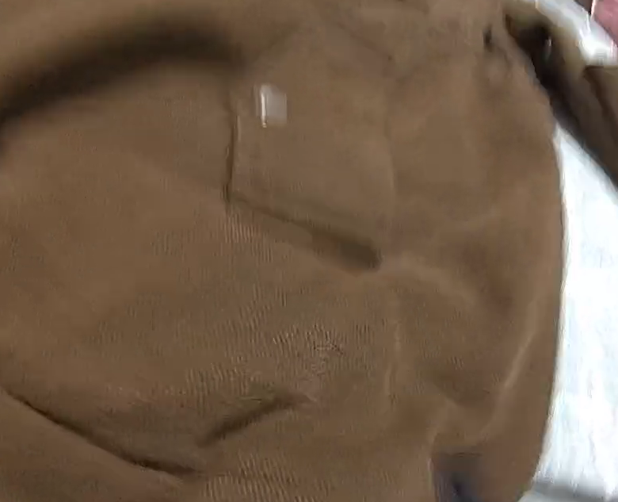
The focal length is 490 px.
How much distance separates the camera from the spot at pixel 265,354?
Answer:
12.0 cm
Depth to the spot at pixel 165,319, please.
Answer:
11.9 cm
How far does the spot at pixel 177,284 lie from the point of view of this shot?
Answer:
12.5 cm
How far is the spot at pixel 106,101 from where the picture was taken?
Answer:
15.3 cm
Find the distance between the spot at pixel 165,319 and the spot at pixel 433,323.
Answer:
8.2 cm
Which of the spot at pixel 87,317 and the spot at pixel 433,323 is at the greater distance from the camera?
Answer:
The spot at pixel 433,323
